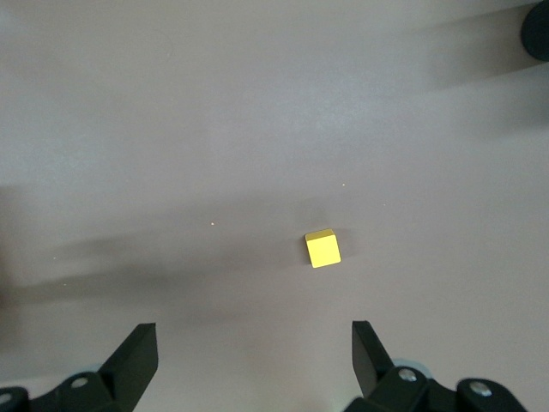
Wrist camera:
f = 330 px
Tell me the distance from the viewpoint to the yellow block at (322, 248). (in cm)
55.7 cm

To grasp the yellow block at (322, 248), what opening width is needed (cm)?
4.9 cm

